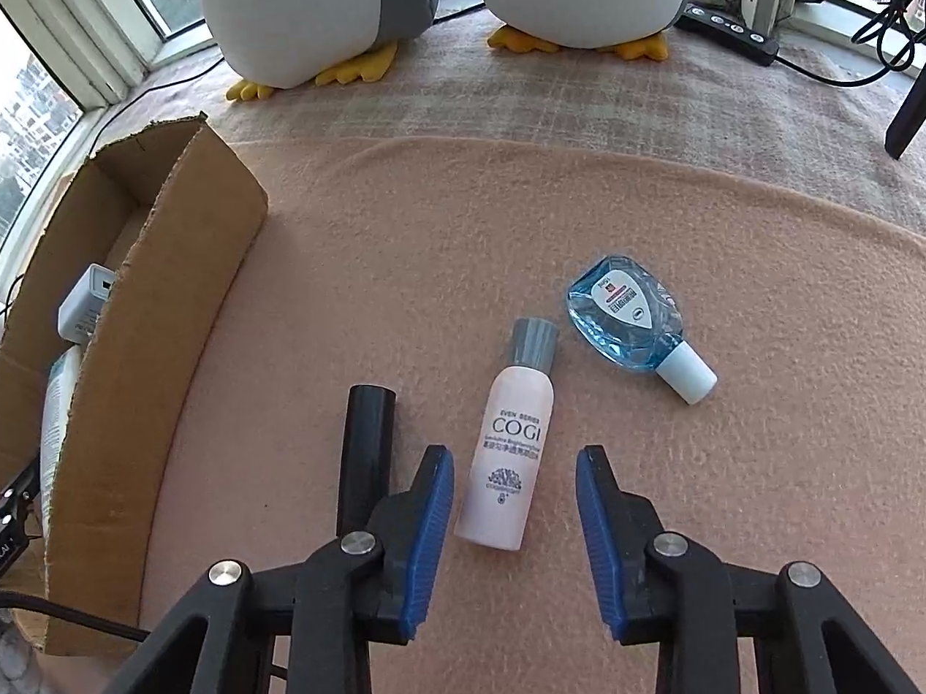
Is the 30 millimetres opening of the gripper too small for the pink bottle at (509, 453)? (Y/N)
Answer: N
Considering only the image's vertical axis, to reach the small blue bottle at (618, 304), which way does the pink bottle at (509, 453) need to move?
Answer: up
